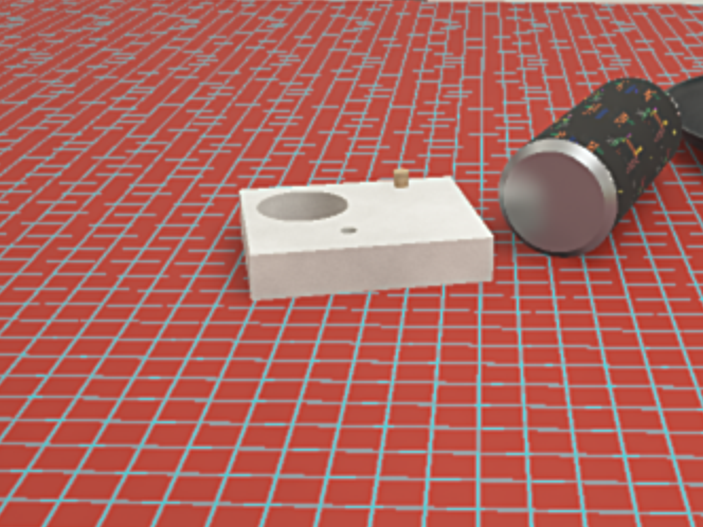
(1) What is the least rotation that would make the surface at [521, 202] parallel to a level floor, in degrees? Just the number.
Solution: 90
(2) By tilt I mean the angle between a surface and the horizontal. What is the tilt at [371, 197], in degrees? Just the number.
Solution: 0
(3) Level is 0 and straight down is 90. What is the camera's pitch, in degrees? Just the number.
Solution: 22
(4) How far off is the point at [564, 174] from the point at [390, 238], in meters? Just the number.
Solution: 0.08
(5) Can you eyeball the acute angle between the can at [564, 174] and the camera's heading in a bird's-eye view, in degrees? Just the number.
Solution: 28
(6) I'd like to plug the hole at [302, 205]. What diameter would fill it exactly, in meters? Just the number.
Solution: 0.04
